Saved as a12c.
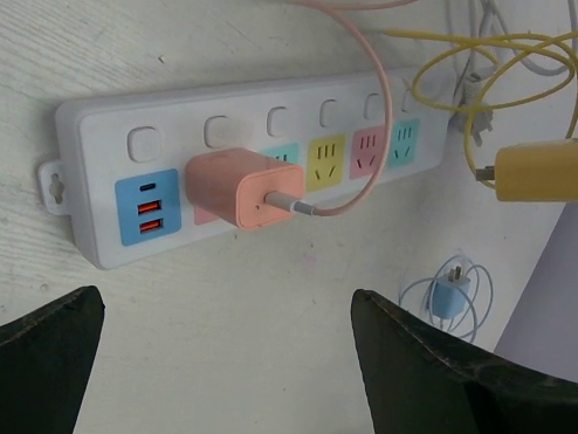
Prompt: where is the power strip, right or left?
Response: Left.

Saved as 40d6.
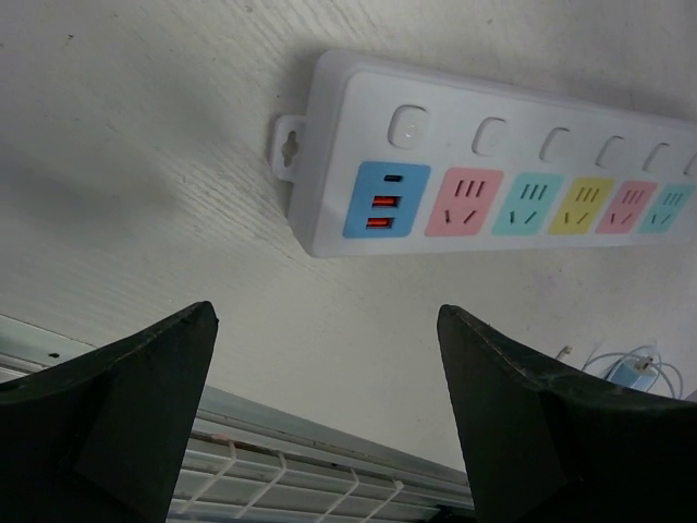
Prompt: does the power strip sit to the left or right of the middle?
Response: Right.

